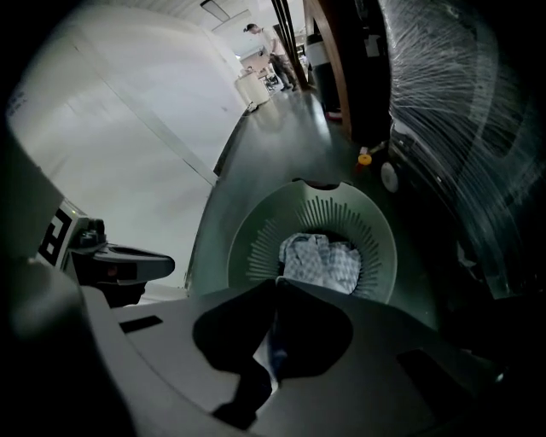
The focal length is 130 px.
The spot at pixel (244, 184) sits 93 cm from the camera.
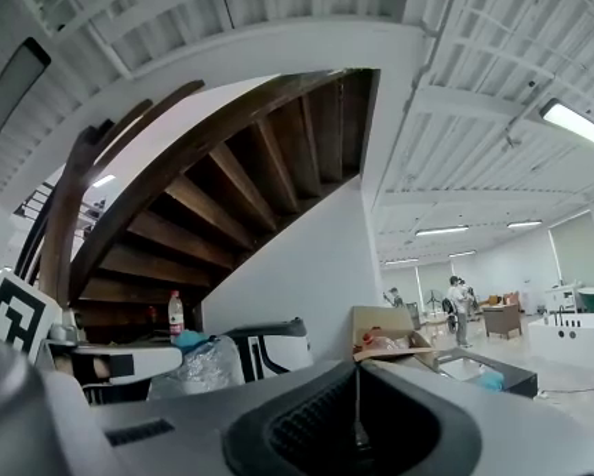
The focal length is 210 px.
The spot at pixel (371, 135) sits 144 cm from the camera.
